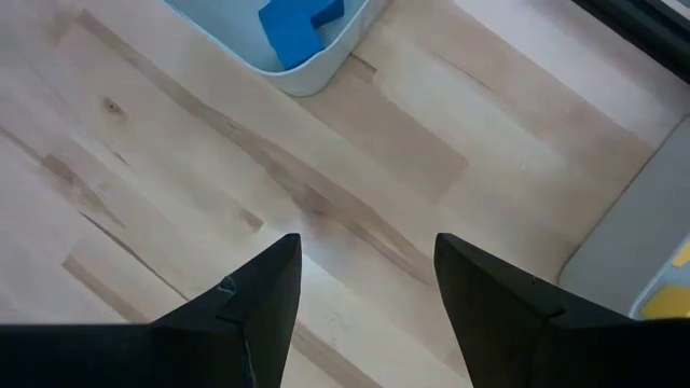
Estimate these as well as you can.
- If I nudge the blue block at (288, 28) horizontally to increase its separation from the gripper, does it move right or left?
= left
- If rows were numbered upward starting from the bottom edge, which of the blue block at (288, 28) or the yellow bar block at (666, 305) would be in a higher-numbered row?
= the blue block
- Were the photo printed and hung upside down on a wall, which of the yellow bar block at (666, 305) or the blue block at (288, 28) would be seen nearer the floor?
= the blue block
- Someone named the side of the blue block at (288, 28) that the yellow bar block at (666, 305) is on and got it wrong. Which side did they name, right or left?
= left
